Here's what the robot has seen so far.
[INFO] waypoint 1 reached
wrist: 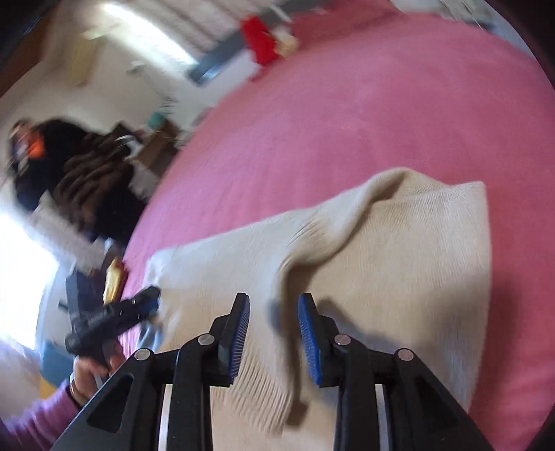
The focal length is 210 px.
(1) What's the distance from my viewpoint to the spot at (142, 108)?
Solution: approximately 1.710 m
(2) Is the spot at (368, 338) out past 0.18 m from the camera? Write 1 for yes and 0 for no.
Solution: 0
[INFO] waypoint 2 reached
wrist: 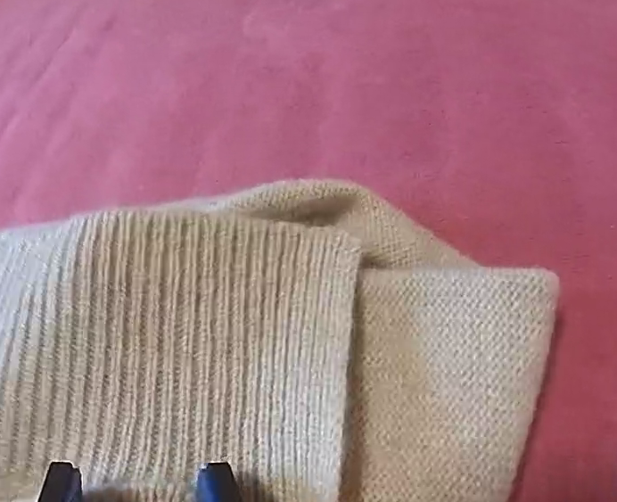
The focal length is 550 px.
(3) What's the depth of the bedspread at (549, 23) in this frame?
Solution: approximately 0.243 m
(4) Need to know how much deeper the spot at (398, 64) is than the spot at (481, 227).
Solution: approximately 0.063 m
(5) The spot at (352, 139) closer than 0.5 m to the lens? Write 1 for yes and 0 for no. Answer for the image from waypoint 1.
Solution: 1
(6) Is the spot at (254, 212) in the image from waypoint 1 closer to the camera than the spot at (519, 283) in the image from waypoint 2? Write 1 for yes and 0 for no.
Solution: 0
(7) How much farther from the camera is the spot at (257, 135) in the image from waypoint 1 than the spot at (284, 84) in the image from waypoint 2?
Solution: 0.167 m
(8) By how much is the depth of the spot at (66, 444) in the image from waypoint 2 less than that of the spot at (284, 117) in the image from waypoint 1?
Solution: 0.247 m
